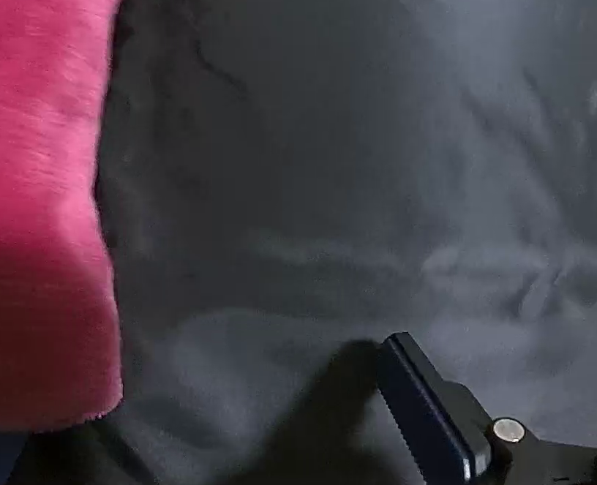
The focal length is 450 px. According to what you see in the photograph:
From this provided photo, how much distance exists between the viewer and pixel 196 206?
143mm

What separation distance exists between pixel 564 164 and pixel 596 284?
0.186 ft

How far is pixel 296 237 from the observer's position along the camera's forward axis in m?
0.15

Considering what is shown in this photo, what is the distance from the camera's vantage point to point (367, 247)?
0.15 m

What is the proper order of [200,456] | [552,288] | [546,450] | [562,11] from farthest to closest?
[562,11]
[552,288]
[200,456]
[546,450]

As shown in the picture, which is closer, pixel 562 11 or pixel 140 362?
pixel 140 362

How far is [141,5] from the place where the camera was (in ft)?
0.56

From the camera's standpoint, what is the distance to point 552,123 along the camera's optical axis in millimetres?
188

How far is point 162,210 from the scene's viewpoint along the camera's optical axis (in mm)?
141

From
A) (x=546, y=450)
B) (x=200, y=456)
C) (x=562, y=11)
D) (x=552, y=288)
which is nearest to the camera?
(x=546, y=450)

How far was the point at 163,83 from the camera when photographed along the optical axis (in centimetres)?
15.8

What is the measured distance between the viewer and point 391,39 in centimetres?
18.6

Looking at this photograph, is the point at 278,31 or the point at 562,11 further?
the point at 562,11

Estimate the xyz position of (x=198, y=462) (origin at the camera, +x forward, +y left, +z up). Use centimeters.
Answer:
(11.9, 2.7, -6.5)

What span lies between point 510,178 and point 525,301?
0.05 metres

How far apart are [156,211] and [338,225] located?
6.1 centimetres

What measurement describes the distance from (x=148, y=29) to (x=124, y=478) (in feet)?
0.56

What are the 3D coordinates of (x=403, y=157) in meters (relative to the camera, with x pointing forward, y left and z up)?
(0.167, -0.041, 0.031)

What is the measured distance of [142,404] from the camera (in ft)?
0.40

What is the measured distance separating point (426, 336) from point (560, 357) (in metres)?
0.06

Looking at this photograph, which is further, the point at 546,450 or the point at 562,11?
the point at 562,11

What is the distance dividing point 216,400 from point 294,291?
41 millimetres

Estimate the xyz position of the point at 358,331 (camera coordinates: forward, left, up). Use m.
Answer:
(0.141, -0.019, -0.028)
